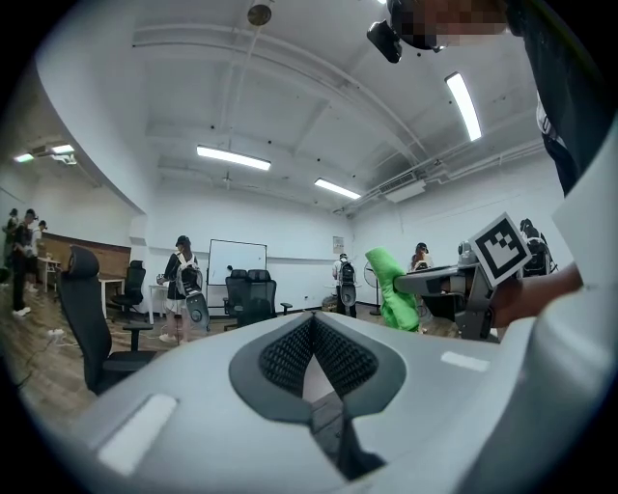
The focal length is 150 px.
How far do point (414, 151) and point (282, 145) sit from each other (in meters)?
2.698

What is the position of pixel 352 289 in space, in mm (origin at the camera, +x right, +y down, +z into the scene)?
(775, 866, 2536)

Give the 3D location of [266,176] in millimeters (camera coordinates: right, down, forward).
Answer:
(-1037, -1560, 3148)

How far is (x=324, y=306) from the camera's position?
374.7 cm

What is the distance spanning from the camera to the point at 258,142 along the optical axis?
7.436ft

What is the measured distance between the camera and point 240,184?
2998mm

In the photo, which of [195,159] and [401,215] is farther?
[401,215]

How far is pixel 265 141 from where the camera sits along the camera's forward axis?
2.266 m

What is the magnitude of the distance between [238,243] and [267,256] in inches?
29.39

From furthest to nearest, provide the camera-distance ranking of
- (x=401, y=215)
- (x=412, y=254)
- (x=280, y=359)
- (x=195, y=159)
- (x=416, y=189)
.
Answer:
1. (x=401, y=215)
2. (x=412, y=254)
3. (x=416, y=189)
4. (x=195, y=159)
5. (x=280, y=359)

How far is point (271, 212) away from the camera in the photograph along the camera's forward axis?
3554 mm

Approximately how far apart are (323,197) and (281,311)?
10.606ft

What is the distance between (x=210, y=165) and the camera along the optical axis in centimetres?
252.7

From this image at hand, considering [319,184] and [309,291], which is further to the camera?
[309,291]

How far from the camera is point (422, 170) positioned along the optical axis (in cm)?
250.3

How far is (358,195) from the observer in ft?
10.202

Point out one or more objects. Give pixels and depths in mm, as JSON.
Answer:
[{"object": "cloth", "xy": [391, 290], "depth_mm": 211}]

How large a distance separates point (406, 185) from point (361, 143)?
134.3 cm
